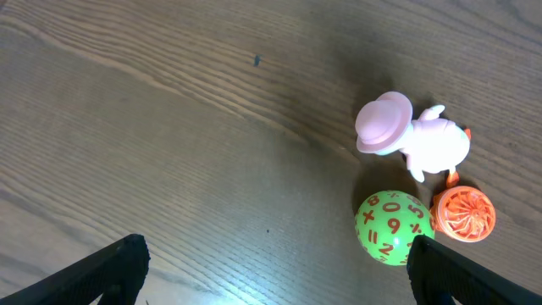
**If I add a logo on one half, which half makes it overlap the pink toy, left or right?**
right

**Using the usual image convention with the origin at the top-left corner, which has a smaller row index: the pink toy or the green numbered ball?**
the pink toy

**Compared with the right side of the image, does the left side show more or less of the pink toy?**
less

**If fog creeps into the image from the bottom edge, which of the pink toy or the green numbered ball is swallowed first?**
the green numbered ball

